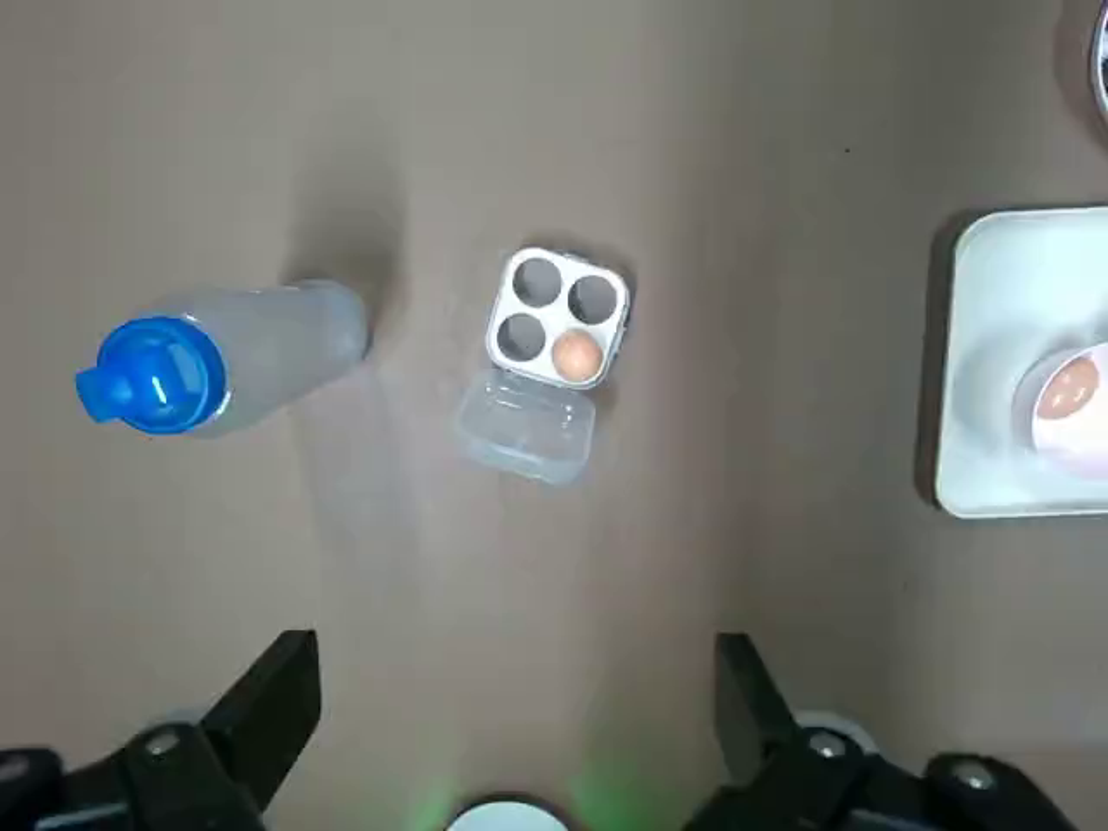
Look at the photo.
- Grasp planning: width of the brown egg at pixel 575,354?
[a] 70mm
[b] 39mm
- b
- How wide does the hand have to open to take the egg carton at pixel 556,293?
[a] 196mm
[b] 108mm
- b
